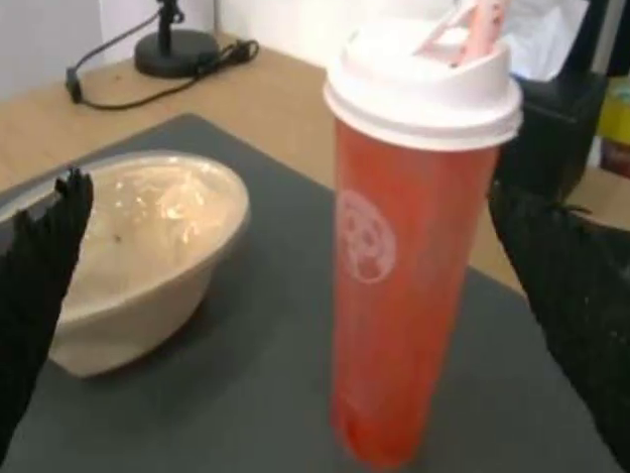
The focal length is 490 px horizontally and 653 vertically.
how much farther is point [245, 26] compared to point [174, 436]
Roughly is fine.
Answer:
0.60 metres
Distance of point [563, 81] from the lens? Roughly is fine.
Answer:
0.53 metres
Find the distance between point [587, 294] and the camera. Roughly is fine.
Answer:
0.10 metres
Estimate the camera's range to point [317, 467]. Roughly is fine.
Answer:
0.31 metres
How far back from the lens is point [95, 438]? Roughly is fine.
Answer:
0.30 metres
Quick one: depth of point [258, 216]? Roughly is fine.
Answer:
0.49 metres
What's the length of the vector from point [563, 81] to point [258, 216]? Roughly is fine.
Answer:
0.33 metres
